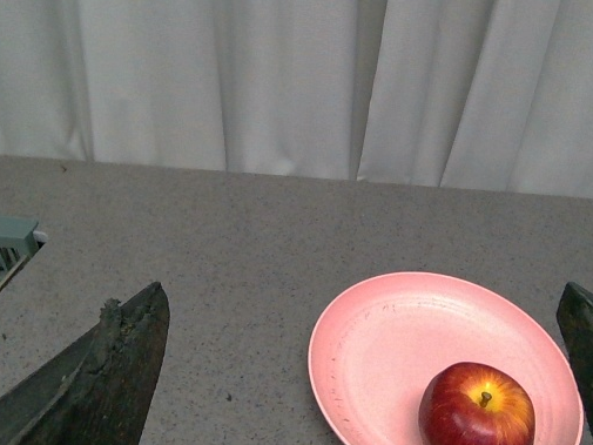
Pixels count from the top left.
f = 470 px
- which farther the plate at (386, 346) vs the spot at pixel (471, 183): the spot at pixel (471, 183)
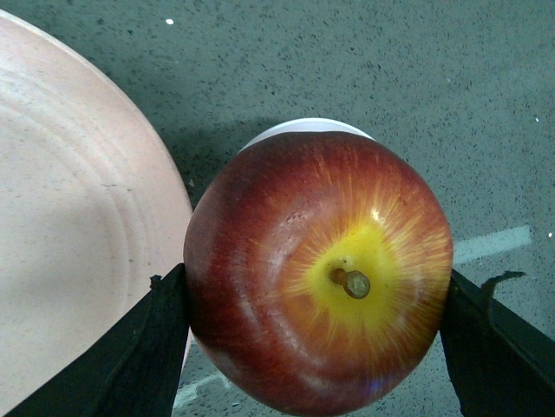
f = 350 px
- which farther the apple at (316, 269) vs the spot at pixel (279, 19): the spot at pixel (279, 19)
